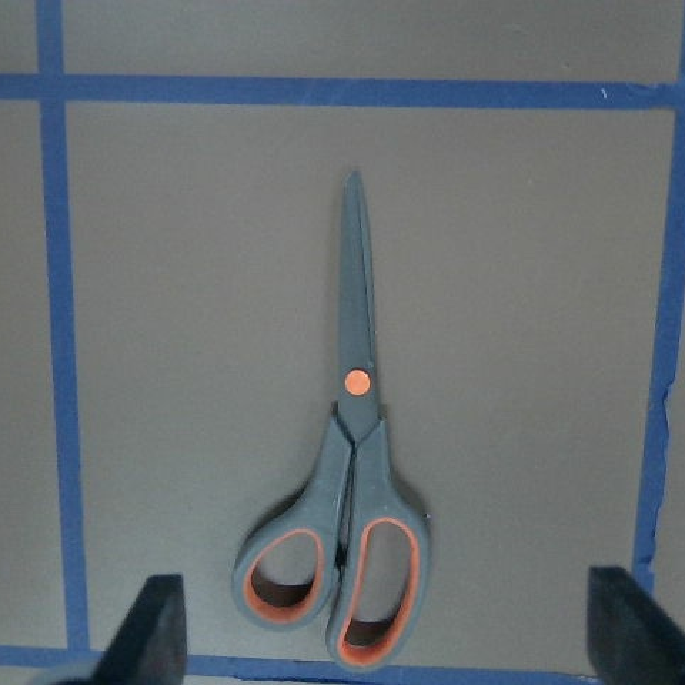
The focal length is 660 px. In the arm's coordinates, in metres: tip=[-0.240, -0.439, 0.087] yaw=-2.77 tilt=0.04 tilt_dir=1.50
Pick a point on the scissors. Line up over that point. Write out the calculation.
Scissors: pixel (350, 493)
Spot straight below the gripper: (369, 455)
Error right in the picture ≈ -0.008 m
Error up in the picture ≈ -0.017 m
Picture right, in the arm's axes = (cos(yaw), sin(yaw)) = (cos(-2.77), sin(-2.77)) = (-0.932, -0.363)
Picture up, in the arm's axes = (-sin(yaw), cos(yaw)) = (0.363, -0.932)
Move = error right × picture right + error up × picture up = -0.008 × (-0.932, -0.363) + (-0.017) × (0.363, -0.932) = (0.001, 0.019) m
Target = tip + move = (-0.240, -0.439) + (0.001, 0.019) = (-0.239, -0.420) m
Distance to move = √(0.001² + 0.019²) = 0.019 m
Already lined up (within 0.02 m)? 0.019 < 0.02, so yes
